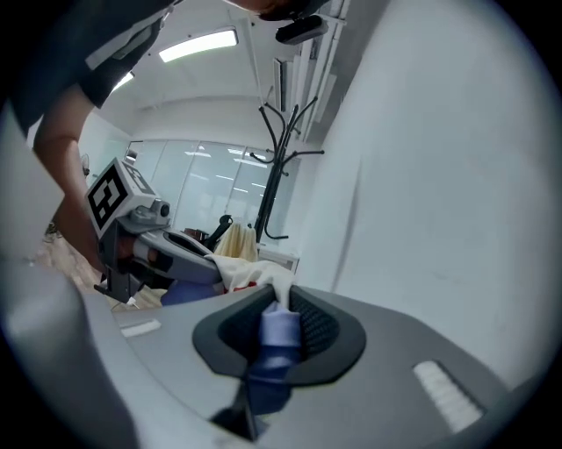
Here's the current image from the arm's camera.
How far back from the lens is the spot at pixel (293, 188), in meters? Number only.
2.295
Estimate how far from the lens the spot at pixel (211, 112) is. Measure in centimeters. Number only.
224.5
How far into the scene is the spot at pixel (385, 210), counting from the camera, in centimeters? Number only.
41.2
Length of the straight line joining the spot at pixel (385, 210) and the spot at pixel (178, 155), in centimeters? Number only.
358.1
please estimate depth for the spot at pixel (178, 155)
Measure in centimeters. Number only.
232.7
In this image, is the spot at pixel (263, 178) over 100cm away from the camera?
yes
